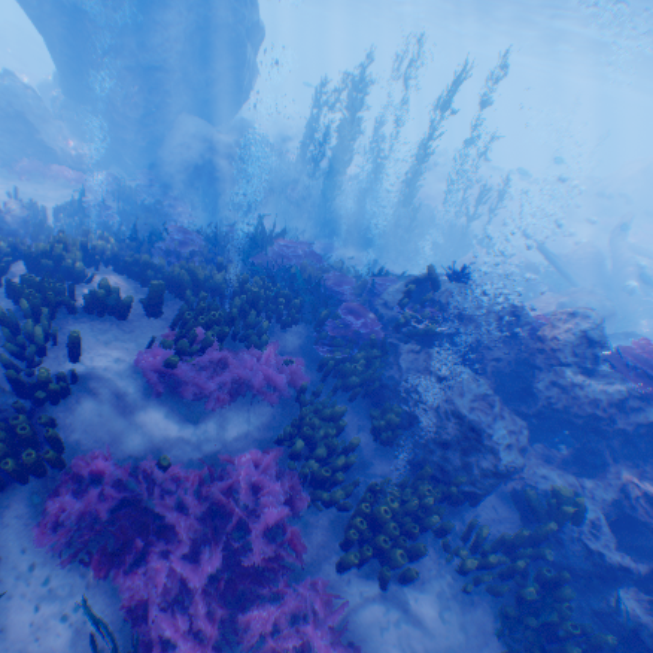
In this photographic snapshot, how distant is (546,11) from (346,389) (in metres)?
33.0

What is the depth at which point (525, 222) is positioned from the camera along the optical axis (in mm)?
37715

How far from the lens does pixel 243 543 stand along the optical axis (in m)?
6.38

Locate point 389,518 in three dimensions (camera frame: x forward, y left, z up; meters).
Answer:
(7.06, -0.85, -2.75)

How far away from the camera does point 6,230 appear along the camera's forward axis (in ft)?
34.4

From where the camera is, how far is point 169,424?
23.1 ft

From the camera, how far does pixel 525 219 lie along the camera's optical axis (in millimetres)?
37514

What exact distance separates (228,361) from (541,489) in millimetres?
5475

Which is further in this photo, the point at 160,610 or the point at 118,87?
the point at 118,87

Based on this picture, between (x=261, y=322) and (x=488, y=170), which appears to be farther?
(x=488, y=170)

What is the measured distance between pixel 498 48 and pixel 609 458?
5408 centimetres

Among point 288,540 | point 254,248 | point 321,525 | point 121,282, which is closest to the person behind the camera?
point 288,540

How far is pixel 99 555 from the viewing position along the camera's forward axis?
17.6 feet

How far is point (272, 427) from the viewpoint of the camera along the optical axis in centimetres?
790

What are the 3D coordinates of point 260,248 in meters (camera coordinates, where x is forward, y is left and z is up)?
(12.52, 1.83, 2.08)

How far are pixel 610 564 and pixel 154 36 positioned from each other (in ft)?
69.5

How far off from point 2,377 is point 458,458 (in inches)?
275

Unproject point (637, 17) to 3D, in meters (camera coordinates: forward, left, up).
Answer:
(27.99, -16.51, 16.74)

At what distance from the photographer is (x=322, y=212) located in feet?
71.9

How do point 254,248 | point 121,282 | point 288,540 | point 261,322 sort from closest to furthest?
point 288,540 < point 261,322 < point 121,282 < point 254,248

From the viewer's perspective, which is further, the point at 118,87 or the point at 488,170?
the point at 488,170

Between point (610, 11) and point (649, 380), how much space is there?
92.0 ft

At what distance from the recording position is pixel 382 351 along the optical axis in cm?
927
